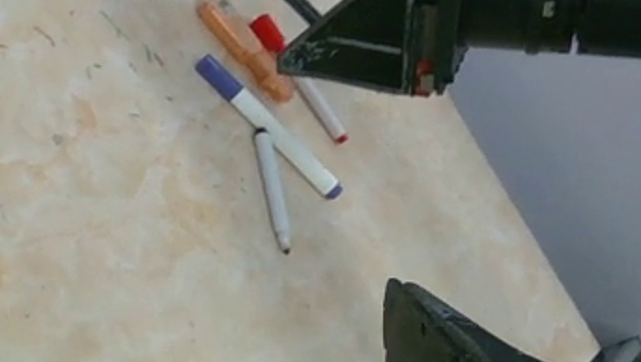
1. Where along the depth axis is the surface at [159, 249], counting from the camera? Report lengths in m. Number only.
0.397
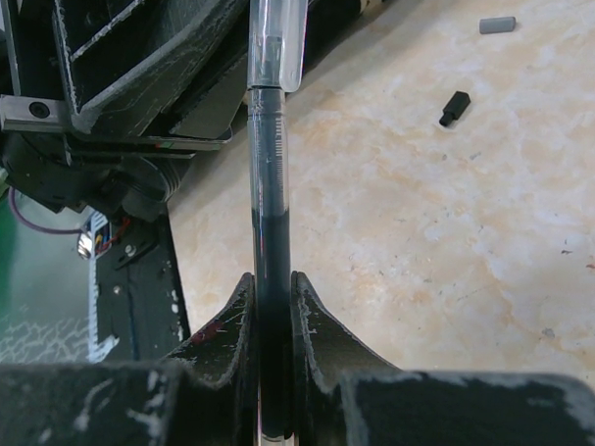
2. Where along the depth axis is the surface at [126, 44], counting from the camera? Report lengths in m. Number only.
0.129
